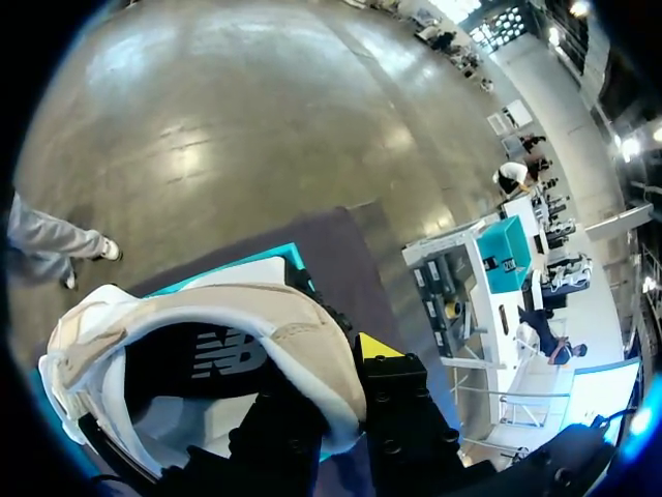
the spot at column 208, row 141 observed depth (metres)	1.08
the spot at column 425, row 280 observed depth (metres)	1.15
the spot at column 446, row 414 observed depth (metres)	0.52
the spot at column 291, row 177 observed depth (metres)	1.33
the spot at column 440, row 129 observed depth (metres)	2.59
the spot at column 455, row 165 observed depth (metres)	2.50
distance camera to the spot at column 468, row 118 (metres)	3.57
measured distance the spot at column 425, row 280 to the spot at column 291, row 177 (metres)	1.04
